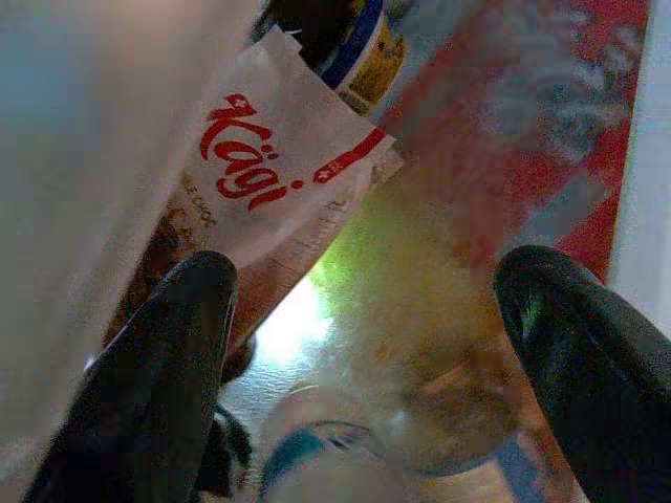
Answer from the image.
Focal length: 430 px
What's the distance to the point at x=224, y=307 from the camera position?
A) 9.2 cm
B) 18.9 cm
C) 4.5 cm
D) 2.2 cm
A) 9.2 cm

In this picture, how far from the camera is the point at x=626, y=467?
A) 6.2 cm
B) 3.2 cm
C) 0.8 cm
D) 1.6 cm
A) 6.2 cm

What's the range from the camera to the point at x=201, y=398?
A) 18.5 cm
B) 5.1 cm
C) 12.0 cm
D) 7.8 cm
D) 7.8 cm

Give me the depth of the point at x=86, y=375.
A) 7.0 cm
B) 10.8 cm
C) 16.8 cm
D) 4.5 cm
A) 7.0 cm

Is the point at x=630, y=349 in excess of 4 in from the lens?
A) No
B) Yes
A) No

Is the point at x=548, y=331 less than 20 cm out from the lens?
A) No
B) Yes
B) Yes

